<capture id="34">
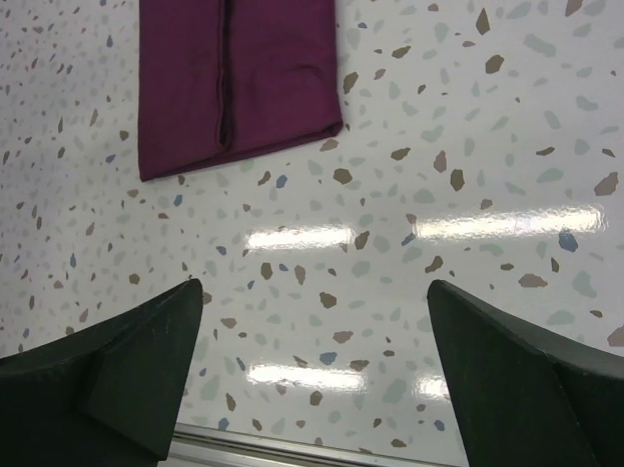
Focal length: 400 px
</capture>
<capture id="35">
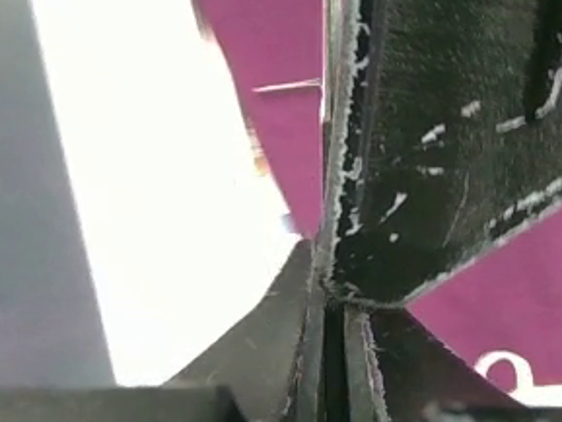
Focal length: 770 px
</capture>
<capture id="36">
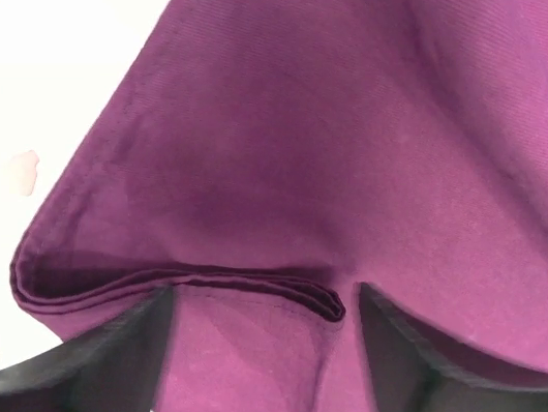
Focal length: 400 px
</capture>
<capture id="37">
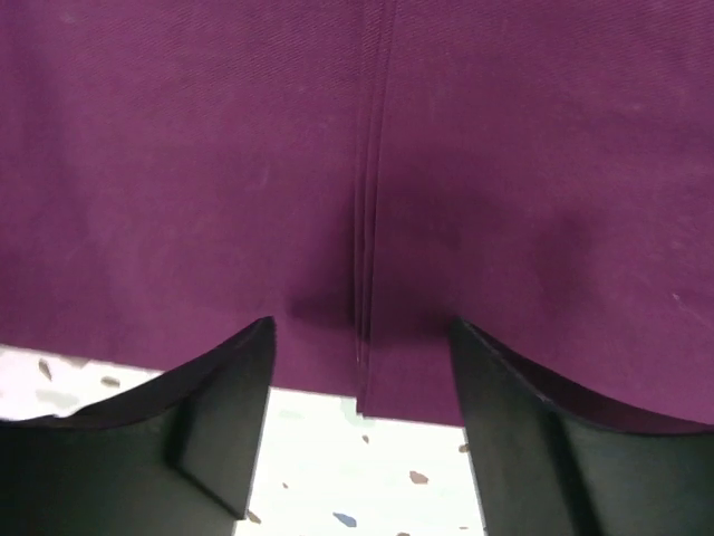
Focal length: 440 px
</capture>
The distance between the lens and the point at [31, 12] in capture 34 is 68.3 centimetres.
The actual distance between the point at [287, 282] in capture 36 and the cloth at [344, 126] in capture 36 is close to 6.5 centimetres.
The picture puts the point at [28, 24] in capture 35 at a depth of 47.9 centimetres.
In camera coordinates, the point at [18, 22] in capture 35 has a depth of 48.0 centimetres.
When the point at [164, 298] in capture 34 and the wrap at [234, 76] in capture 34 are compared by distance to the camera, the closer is the point at [164, 298] in capture 34.
